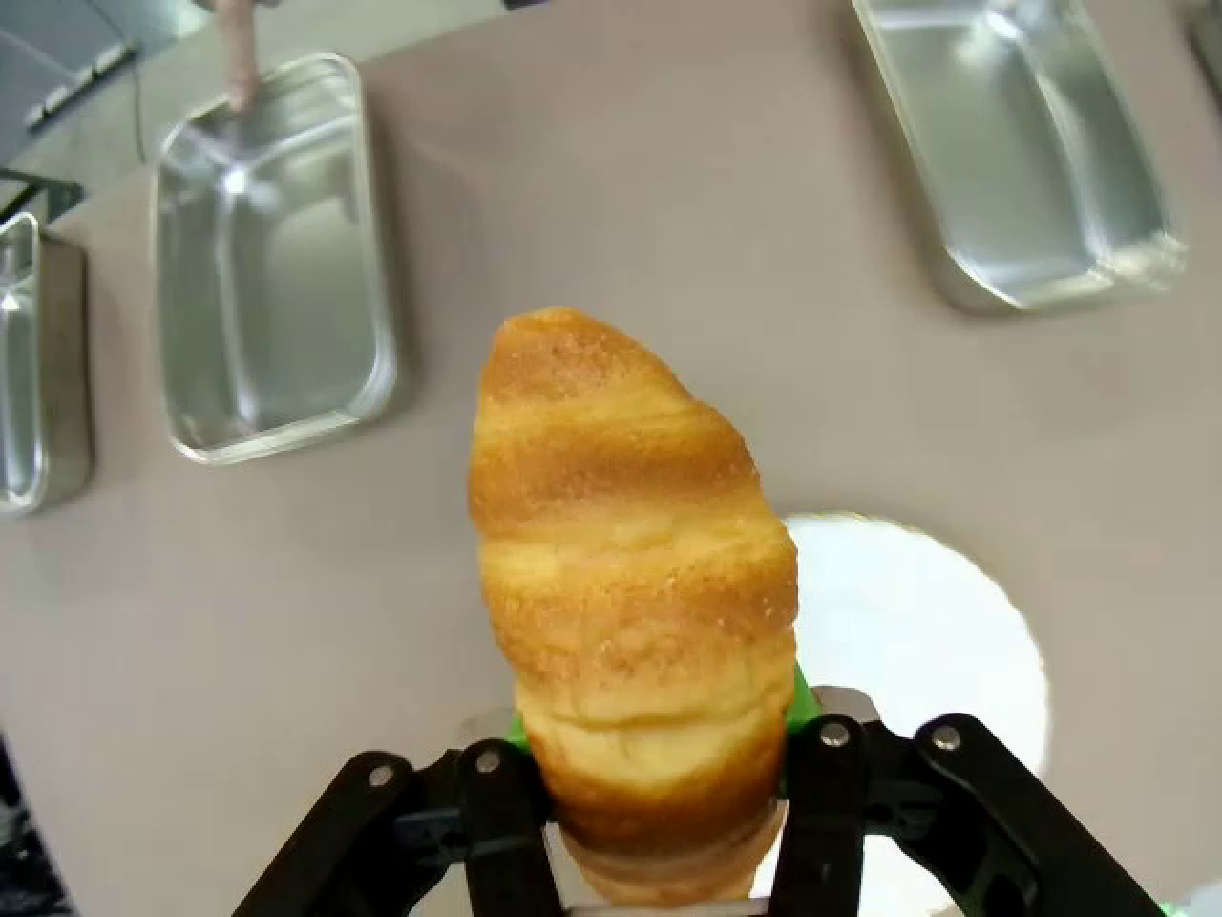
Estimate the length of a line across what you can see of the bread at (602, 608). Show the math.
Real size: about 5.1 cm
Endpoints: (492, 626), (794, 578)
Size in the image = sqrt((794 - 492)^2 + (626 - 578)^2) = 306 px
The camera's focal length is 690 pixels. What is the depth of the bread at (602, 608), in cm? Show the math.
Distance from the camera = focal length * real size / size in the image = 690 * 5.1 / 306 = 11.5 cm
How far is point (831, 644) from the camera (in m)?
0.30
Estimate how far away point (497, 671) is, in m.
0.33
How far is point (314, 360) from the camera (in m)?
0.33
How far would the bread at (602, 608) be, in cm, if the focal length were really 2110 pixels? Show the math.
Distance from the camera = focal length * real size / size in the image = 2110 * 5.1 / 306 = 35.2 cm
